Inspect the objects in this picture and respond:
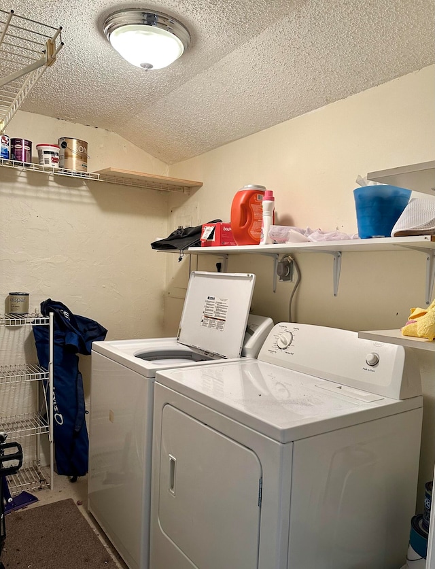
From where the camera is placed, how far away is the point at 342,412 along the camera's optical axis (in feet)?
4.10

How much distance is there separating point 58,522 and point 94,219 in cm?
184

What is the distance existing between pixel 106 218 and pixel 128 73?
3.60 feet

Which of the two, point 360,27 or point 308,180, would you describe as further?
point 308,180

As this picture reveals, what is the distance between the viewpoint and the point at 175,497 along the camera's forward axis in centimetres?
150

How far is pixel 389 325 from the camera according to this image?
170 cm

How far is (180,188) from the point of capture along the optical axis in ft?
9.90

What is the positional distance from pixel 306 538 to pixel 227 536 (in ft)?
0.82

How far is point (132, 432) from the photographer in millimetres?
1794

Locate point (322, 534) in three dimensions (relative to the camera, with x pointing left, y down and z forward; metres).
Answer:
(-0.30, 0.71, 1.19)

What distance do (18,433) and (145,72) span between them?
7.31 ft

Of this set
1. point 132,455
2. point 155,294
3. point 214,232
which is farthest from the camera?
point 155,294

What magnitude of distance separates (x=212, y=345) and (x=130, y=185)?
1.45 metres

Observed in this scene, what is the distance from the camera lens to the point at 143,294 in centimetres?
312

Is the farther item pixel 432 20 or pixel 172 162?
pixel 172 162

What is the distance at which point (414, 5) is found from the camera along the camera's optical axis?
4.36ft

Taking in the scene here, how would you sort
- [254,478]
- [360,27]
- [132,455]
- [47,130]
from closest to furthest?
1. [254,478]
2. [360,27]
3. [132,455]
4. [47,130]

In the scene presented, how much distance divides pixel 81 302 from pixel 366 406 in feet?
6.90

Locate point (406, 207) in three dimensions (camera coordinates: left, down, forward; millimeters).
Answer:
(-587, -240, 1294)

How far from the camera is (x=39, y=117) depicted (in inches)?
104

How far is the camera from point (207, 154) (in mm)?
2793

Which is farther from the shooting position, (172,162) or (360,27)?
(172,162)

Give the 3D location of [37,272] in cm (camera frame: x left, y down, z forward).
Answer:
(116, -7, 269)
